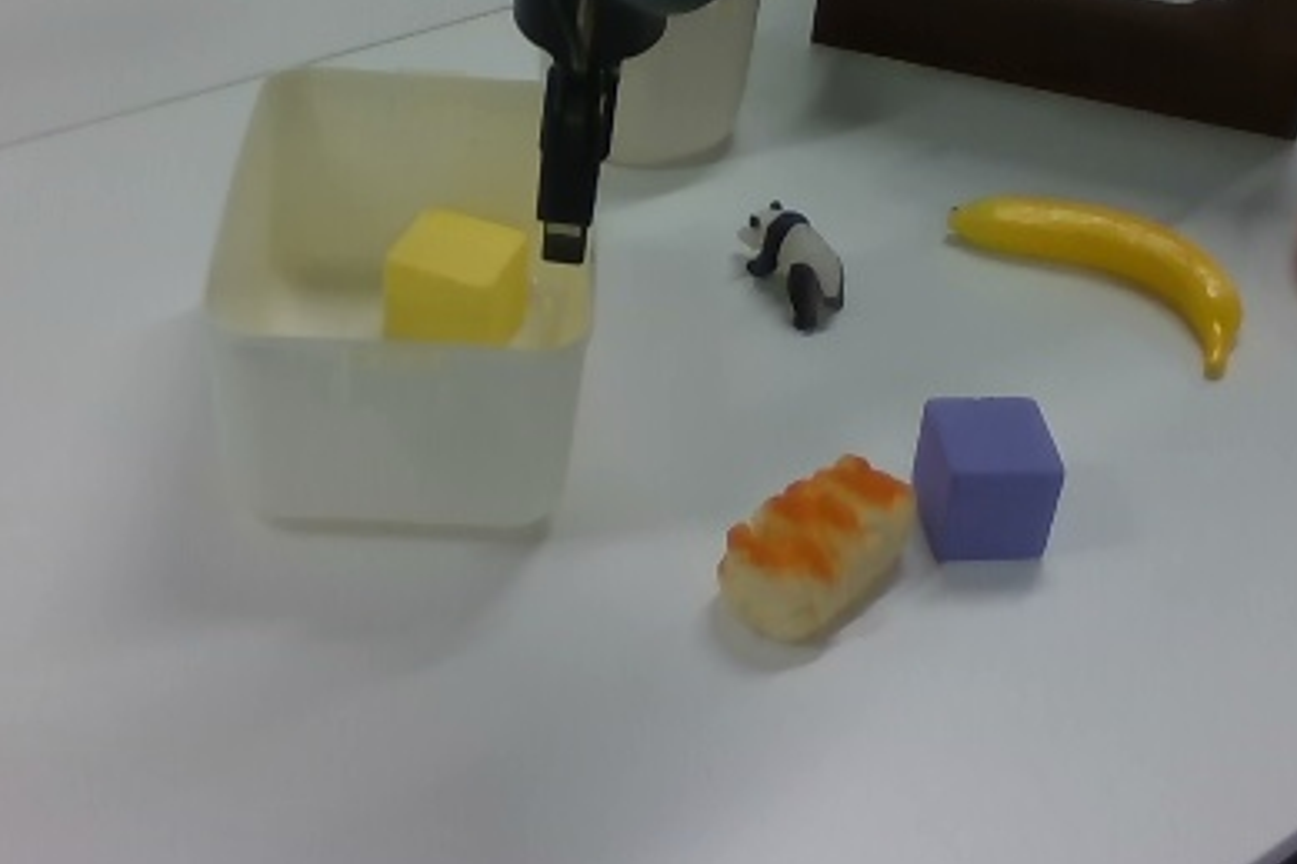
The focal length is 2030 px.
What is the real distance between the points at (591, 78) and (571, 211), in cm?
6.4
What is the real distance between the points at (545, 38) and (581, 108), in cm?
3.7
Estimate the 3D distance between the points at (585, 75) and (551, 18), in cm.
3.3
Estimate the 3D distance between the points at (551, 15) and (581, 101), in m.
0.044
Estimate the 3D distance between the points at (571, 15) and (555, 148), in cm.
6.2
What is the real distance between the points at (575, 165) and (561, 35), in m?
0.061
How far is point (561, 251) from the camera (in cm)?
100.2
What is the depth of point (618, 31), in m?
0.943
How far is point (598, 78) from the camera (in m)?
0.957
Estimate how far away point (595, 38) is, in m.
0.943
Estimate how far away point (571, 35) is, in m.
0.943
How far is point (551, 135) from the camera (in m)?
0.939
